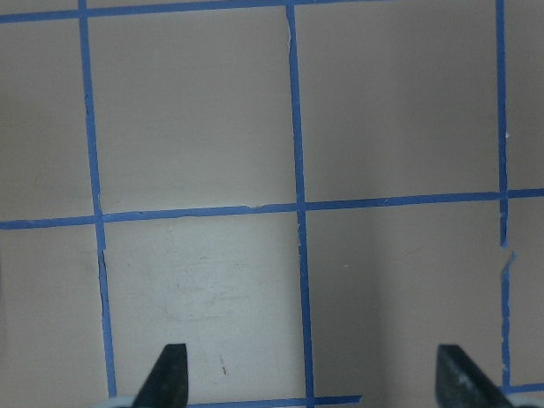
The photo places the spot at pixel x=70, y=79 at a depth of 48 centimeters.
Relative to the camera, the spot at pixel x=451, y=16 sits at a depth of 47 centimeters.
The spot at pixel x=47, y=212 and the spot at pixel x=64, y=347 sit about 16 centimeters from each other.
